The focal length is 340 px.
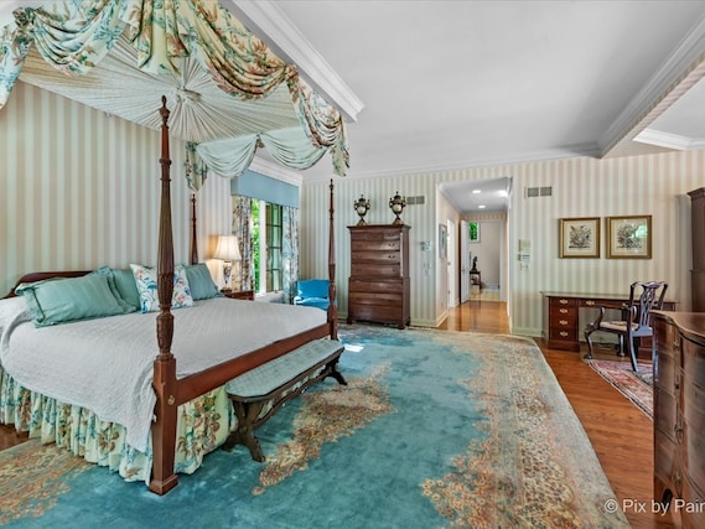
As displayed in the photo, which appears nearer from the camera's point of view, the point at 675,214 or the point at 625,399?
the point at 625,399

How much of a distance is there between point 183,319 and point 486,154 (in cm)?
473

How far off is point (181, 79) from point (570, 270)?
532cm

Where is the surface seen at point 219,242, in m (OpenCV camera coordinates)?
(-1.73, -0.29, 4.38)

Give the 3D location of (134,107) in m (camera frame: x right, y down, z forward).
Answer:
(-1.98, -1.43, 3.04)

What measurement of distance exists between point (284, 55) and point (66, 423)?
2.84 m

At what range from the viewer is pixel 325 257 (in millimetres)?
6495

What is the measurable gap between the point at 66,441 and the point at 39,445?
9.0 inches

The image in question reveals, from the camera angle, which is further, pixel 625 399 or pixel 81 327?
pixel 625 399

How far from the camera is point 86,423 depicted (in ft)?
6.52

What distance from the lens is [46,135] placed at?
2913mm

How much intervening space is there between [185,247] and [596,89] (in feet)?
15.5

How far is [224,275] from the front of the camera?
453 centimetres

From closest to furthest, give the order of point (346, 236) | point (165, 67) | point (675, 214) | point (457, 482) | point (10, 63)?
point (165, 67)
point (457, 482)
point (10, 63)
point (675, 214)
point (346, 236)

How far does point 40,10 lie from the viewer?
1.84 meters

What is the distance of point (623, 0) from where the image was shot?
205 centimetres

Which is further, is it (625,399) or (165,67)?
(625,399)

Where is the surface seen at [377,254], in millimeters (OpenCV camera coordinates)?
(418, -166, 5681)

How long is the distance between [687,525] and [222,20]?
301 cm

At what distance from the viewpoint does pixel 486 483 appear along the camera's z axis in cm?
178

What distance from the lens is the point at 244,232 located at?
5.00m

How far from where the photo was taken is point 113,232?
3427mm

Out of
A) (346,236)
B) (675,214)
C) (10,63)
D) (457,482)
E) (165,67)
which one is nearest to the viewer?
(165,67)
